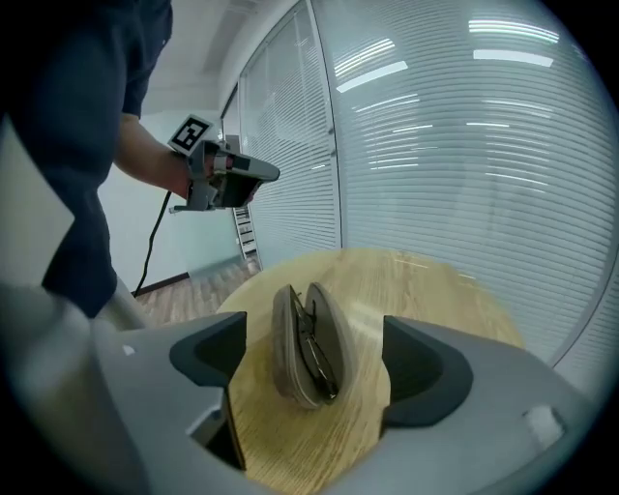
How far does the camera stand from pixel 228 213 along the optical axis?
2.230 m

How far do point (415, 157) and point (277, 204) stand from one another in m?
0.875

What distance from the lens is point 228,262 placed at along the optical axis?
94.42 inches

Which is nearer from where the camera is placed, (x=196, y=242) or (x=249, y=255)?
(x=196, y=242)

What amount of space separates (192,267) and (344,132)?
2685mm

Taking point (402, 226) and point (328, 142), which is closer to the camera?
point (402, 226)

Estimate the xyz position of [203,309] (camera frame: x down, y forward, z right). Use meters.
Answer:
(0.719, 1.341, -1.201)

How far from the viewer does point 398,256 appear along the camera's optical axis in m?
0.446

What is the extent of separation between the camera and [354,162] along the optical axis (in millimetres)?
510

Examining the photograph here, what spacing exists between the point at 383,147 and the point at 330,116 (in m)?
0.286

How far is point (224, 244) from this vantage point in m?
2.301

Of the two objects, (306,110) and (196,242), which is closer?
(306,110)

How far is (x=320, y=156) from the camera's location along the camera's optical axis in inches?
24.10

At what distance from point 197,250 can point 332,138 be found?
2.493 meters

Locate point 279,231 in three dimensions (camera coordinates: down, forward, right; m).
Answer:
(-0.108, 1.102, -0.246)

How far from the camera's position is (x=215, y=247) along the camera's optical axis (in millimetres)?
2206

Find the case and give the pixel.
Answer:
(308, 338)

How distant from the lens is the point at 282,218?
1.012m
